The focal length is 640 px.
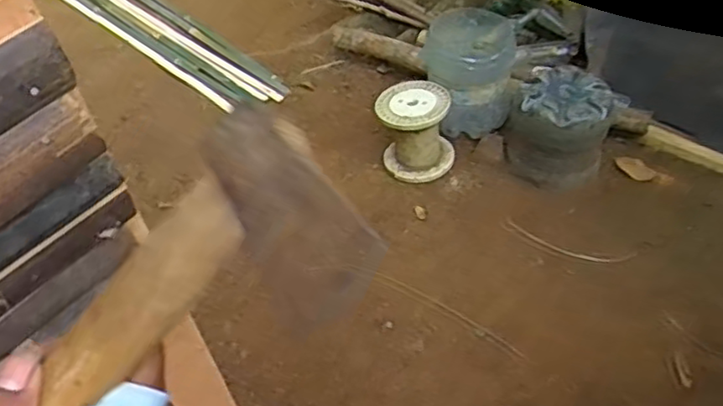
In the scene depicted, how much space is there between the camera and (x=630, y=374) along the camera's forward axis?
151.7cm

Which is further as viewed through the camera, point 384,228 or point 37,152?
point 384,228

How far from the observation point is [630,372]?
151.8 centimetres

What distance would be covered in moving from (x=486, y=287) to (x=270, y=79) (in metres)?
1.245

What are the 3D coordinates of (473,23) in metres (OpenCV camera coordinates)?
(0.365, -0.586, 2.099)

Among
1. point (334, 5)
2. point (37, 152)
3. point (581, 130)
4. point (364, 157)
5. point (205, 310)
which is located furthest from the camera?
point (334, 5)

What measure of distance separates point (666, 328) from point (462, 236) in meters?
0.540

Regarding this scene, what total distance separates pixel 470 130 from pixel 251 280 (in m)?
0.880

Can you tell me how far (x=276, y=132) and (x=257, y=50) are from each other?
8.130 feet

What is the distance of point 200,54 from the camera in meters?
2.535

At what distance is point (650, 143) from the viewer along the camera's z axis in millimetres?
2142

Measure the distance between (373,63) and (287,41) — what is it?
43.6cm

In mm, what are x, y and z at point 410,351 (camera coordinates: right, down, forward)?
(110, 333, 1448)

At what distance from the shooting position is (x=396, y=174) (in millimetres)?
1912

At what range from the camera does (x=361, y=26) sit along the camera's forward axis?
2.596 metres

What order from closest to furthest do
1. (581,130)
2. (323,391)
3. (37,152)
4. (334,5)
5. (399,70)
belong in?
(37,152) < (323,391) < (581,130) < (399,70) < (334,5)

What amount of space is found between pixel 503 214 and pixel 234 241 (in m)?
1.674

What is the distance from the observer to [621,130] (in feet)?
6.899

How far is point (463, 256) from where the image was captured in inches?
66.42

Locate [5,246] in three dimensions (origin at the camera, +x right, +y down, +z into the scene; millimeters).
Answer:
(-196, 24, 355)

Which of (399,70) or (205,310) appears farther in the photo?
(399,70)

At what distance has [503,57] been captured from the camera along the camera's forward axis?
1887 millimetres

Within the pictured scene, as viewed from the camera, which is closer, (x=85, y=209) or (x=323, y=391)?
(x=85, y=209)
